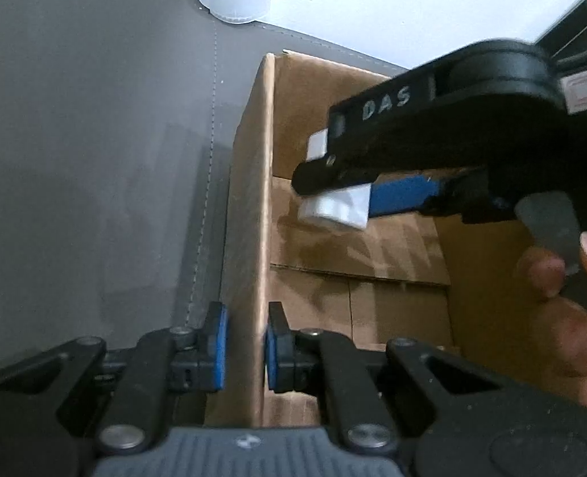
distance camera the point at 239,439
2.3 in.
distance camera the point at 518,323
8.1 in.
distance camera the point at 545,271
5.8 in.
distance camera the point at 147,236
8.7 in.
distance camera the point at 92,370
3.1 in.
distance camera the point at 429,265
11.0 in.
